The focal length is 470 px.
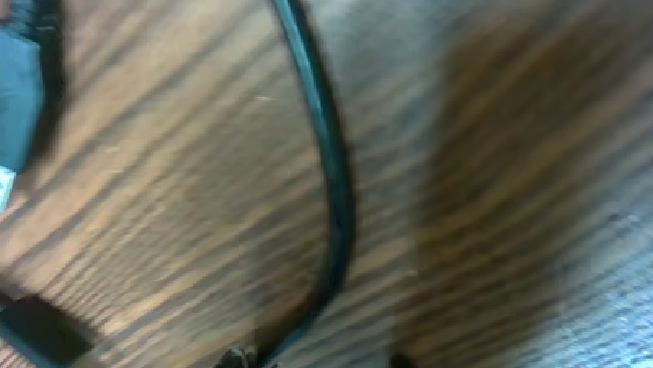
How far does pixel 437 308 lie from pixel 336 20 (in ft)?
0.185

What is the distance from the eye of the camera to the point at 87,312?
11.9 centimetres

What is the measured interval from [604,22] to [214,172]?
73mm

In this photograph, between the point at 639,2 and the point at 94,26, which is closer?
the point at 639,2

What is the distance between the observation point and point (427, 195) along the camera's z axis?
3.33 inches

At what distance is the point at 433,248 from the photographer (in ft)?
0.286

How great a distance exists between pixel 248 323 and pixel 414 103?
61 millimetres

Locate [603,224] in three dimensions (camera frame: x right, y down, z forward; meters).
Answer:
(0.046, 0.007, 0.078)

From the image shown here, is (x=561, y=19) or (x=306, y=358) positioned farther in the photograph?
(x=306, y=358)

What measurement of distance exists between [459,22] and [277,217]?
0.160 feet

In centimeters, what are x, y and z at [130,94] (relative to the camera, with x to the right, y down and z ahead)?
(-4.0, -1.8, 9.6)

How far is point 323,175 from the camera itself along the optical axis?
0.293 ft

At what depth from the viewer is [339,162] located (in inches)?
3.43

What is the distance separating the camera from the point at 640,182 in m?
0.074

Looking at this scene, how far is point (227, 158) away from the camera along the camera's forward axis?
94 millimetres

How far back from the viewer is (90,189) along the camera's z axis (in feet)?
0.349

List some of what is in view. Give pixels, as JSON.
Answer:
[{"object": "looped cable", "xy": [338, 194]}]

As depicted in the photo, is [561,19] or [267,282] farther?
[267,282]
